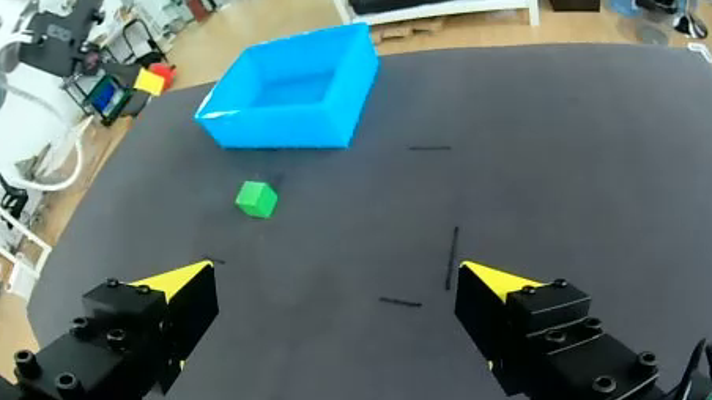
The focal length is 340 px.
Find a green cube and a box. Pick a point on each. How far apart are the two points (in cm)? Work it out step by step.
Green cube: at (257, 199), depth ≈ 35.4 cm
Box: at (274, 131), depth ≈ 40.6 cm
Gap in the image plane ≈ 7.8 cm
Depth gap = 40.6 - 35.4 = 5.2 cm
Total distance = √(gap in the image plane² + depth gap²) = √(7.8² + 5.2²) = 9.4 cm
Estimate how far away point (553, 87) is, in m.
0.330
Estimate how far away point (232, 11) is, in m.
3.616
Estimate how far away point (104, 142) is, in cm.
283.1
